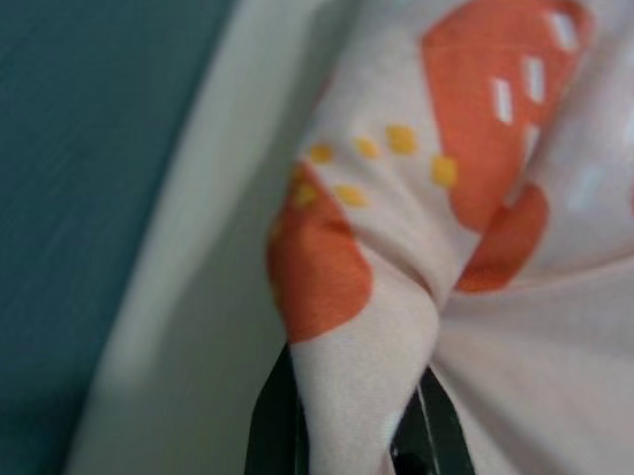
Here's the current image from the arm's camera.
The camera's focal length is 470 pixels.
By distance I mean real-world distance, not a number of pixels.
<question>What is the Euclidean distance between the spot at 349,281 and the spot at 372,369? A rough figure will do. Use a full sentence.</question>
<answer>The direct distance between the spot at 349,281 and the spot at 372,369 works out to 13 millimeters.</answer>
<question>The spot at 332,342 and the spot at 108,347: distance? A rough figure will do. Use a full sentence.</question>
<answer>The real-world distance between the spot at 332,342 and the spot at 108,347 is approximately 195 millimeters.</answer>
<question>Okay, the spot at 59,27 versus the spot at 408,253: which one's closer to the camera? Use a full sentence.</question>
<answer>Between the spot at 408,253 and the spot at 59,27, the nearer to the camera turns out to be the spot at 408,253.</answer>
<question>For my depth test, please say which of the spot at 108,347 and the spot at 280,443 is the farther object. Use a full sentence.</question>
<answer>Of the spot at 108,347 and the spot at 280,443, the one farther from the camera is the spot at 108,347.</answer>
<question>What's the distance from my viewpoint to the spot at 372,369? A rough figure will do. Use a full sentence.</question>
<answer>The estimated depth of the spot at 372,369 from the camera is 63 millimeters.</answer>
<question>What is the Euclidean distance between the spot at 408,253 and the spot at 59,27? A rough figure will do. Use a full sentence.</question>
<answer>A straight line from the spot at 408,253 to the spot at 59,27 would be 183 millimeters long.</answer>
